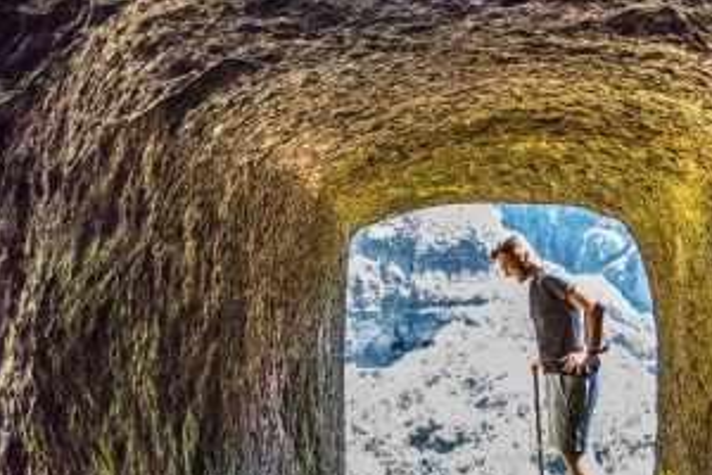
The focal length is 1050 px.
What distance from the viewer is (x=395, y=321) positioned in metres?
21.8

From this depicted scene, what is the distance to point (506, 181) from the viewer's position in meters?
7.79

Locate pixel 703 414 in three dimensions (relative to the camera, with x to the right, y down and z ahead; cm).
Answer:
(212, 108, 630)

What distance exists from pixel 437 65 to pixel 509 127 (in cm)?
158

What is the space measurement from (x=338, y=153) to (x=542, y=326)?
3.65 meters

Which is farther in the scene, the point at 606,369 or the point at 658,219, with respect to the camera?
the point at 606,369

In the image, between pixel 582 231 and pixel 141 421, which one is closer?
pixel 141 421

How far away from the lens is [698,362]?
6387 millimetres

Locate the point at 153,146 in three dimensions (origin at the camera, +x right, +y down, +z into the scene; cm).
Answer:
(-68, -31, 358)

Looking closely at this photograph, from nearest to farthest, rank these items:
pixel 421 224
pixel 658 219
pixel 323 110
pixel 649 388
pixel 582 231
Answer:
pixel 323 110 → pixel 658 219 → pixel 649 388 → pixel 421 224 → pixel 582 231

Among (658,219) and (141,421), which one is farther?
(658,219)

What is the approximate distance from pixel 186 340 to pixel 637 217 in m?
4.56

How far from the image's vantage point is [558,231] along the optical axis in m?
36.2

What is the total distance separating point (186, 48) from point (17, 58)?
87cm

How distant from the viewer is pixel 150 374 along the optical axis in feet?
12.6

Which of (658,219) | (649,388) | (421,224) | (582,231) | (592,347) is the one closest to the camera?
(658,219)

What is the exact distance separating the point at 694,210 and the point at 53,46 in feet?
13.7

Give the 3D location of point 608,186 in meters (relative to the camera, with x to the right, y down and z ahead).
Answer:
(1.78, -0.36, 7.31)

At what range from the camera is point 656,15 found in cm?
339

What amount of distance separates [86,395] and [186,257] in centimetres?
97

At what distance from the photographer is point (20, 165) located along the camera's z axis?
8.87ft

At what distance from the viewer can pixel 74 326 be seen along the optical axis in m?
3.18

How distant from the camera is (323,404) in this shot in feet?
24.5
